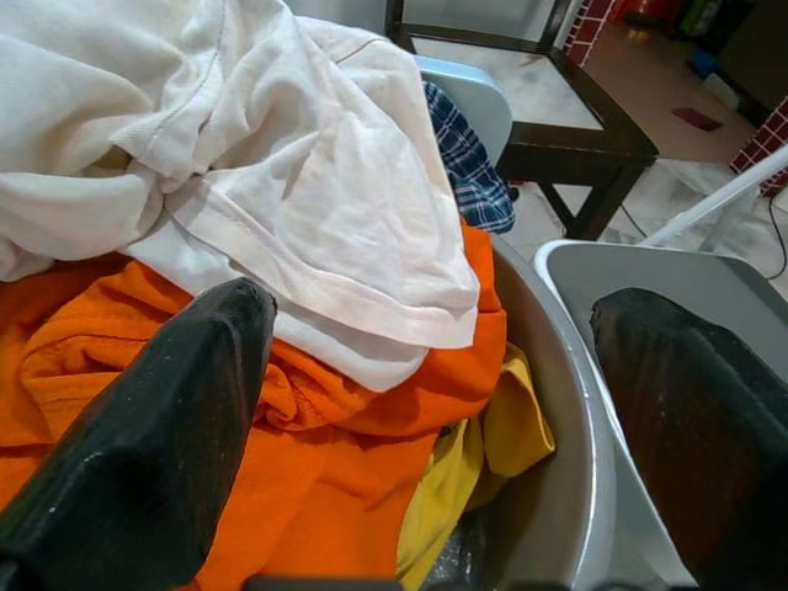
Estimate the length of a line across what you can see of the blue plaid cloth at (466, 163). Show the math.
Physical size ≈ 10.5 cm
Edges: (429, 82), (497, 231)
Apparent size = √((497 − 429)² + (231 − 82)²) = 164 px
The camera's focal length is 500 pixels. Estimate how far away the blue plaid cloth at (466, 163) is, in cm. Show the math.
Distance from the camera = focal length × physical size / apparent size = 500 × 10.5 / 164 = 32.0 cm
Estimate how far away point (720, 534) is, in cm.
6.7
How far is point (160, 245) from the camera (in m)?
0.14
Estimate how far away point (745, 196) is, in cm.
64.7
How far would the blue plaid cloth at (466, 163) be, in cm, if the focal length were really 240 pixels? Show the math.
Distance from the camera = focal length × physical size / apparent size = 240 × 10.5 / 164 = 15.4 cm
